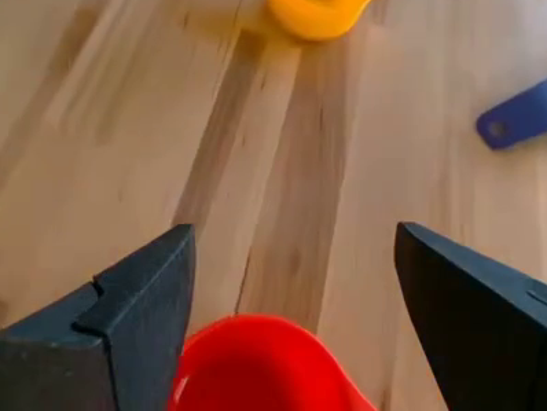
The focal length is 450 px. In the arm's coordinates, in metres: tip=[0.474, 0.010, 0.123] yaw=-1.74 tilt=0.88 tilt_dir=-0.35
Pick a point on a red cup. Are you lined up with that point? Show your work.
Red cup: pixel (257, 364)
Where the gripper would land, going straight down: (234, 313)
Gap right in the image ≈ 0.013 m
Gap up in the image ≈ -0.019 m
Image right, in the arm's axes = (cos(yaw), sin(yaw)) = (cos(-1.74), sin(-1.74)) = (-0.168, -0.986)
Image up, in the arm's axes = (-sin(yaw), cos(yaw)) = (0.986, -0.168)
Move = gap right × image right + gap up × image up = 0.013 × (-0.168, -0.986) + (-0.019) × (0.986, -0.168) = (-0.021, -0.010) m
New position = tip + move = (0.474, 0.010) + (-0.021, -0.010) = (0.453, 0.000) m
Length of the move = √((-0.021)² + (-0.010)²) = 0.023 m
Lined up (within 0.02 m)? 0.023 ≥ 0.02, so no
